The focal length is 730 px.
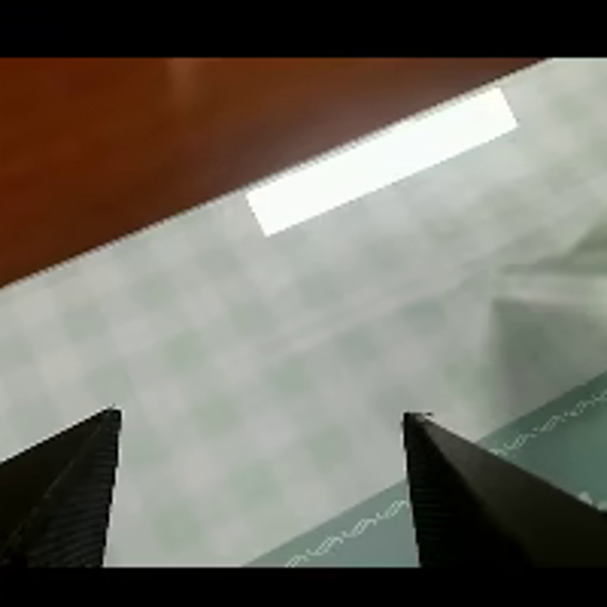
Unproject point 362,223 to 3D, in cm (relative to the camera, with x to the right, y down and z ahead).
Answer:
(6.4, -8.7, 79.3)

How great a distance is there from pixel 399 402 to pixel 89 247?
1.201 feet

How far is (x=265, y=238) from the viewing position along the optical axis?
30.67 inches

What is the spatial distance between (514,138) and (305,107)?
245mm

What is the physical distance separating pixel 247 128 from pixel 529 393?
0.405 metres

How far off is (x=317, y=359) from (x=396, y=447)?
11.4cm

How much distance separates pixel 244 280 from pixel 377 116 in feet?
0.864

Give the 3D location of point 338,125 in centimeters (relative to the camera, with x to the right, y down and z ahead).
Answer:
(4.0, -20.3, 84.3)

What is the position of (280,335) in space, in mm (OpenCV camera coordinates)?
(-23, 32, 726)

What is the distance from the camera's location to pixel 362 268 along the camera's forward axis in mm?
766

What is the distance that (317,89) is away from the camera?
0.823 meters

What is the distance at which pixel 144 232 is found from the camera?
0.783 meters

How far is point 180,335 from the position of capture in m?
0.722

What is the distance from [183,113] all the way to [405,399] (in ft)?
1.221

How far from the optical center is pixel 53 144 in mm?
724

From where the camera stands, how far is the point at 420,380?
27.84 inches

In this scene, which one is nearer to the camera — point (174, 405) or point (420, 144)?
point (174, 405)

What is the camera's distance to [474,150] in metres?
0.848

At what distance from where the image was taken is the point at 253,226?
2.577 feet

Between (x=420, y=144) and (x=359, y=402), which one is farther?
(x=420, y=144)
